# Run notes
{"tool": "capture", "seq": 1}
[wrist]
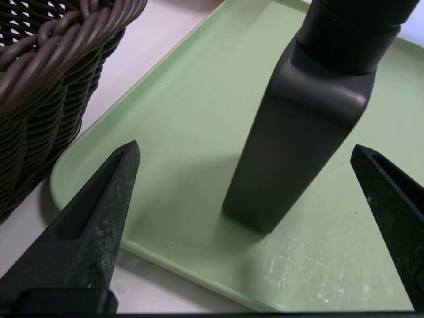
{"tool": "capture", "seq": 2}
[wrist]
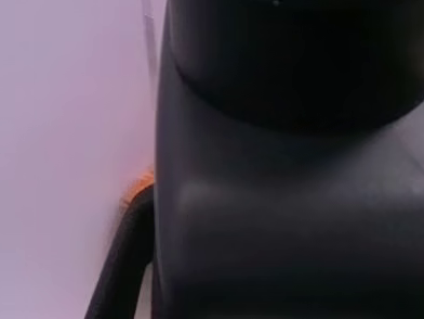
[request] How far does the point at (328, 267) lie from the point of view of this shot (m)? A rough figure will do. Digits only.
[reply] 0.07
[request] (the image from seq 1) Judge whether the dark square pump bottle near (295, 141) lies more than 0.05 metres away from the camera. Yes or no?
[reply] yes
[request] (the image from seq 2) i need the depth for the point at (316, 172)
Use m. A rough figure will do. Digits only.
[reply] 0.07
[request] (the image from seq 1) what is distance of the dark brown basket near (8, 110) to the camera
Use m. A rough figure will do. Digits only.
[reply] 0.08
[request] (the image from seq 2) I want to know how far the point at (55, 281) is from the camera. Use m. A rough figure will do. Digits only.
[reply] 0.47
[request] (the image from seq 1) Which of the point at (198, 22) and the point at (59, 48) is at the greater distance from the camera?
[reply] point at (198, 22)
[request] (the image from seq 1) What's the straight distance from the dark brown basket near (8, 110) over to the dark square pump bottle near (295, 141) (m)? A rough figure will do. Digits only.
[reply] 0.09
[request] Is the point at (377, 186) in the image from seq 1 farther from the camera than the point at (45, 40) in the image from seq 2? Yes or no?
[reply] no
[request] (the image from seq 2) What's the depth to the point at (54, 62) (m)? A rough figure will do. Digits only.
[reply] 0.43
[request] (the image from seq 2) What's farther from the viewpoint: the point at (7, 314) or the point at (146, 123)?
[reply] point at (146, 123)
